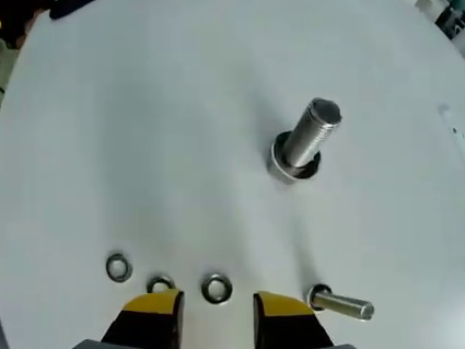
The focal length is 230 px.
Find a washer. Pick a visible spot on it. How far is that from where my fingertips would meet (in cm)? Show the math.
Where the fingertips would meet: pixel (215, 299), depth: about 12.5 cm
Washer: pixel (213, 278), depth: about 13.9 cm
Ahead = object depth - fingertip depth = 13.9 - 12.5 = 1.4 cm
Right of the fingertips: about -0.1 cm
Down from the fingertips: about -0.8 cm
Straight-line distance = sqrt(ahead^2 + right^2 + down^2) = sqrt(1.4^2 + (-0.1)^2 + (-0.8)^2) = 1.6 cm
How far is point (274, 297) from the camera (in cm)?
9.3
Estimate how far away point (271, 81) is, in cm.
18.5
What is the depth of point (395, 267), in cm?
13.6
